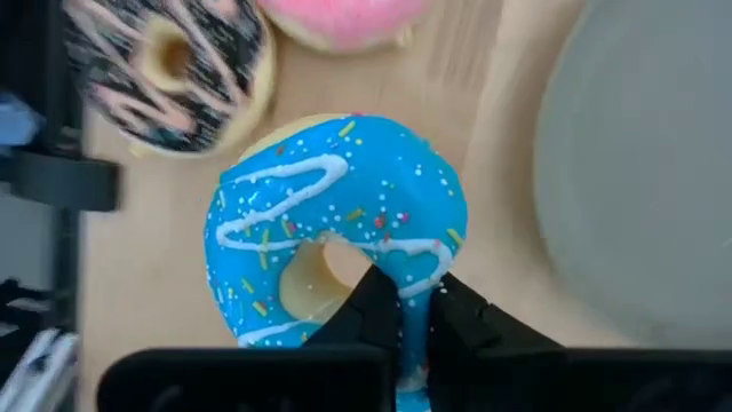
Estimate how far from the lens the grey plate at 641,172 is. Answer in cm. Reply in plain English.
The grey plate at 641,172 is at a depth of 16.2 centimeters.

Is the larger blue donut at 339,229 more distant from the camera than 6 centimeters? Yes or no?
yes

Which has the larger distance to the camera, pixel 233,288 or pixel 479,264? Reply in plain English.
Of the two, pixel 233,288 and pixel 479,264, the farther is pixel 479,264.

